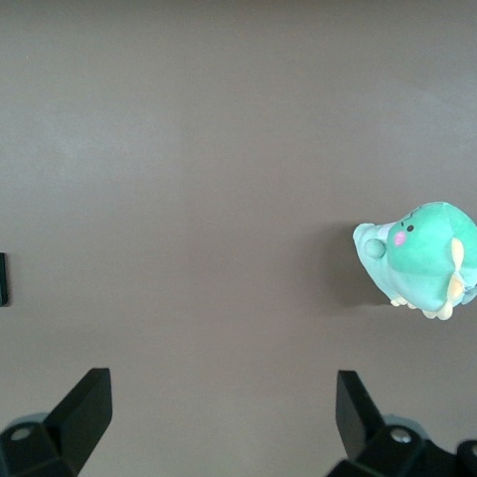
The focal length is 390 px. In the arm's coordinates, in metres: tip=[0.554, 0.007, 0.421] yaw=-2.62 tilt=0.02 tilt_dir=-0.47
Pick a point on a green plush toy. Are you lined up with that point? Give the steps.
Green plush toy: pixel (425, 258)
Where the gripper would land: (245, 251)
Error right in the image ≈ 0.197 m
Error up in the image ≈ 0.012 m
Image right, in the arm's axes = (cos(yaw), sin(yaw)) = (cos(-2.62), sin(-2.62)) = (-0.867, -0.498)
Image up, in the arm's axes = (-sin(yaw), cos(yaw)) = (0.498, -0.867)
Move = error right × image right + error up × image up = 0.197 × (-0.867, -0.498) + 0.012 × (0.498, -0.867) = (-0.165, -0.109) m
New position = tip + move = (0.554, 0.007) + (-0.165, -0.109) = (0.389, -0.102) m
Length of the move = √((-0.165)² + (-0.109)²) = 0.198 m
Lined up (within 0.02 m)? 0.198 ≥ 0.02, so no
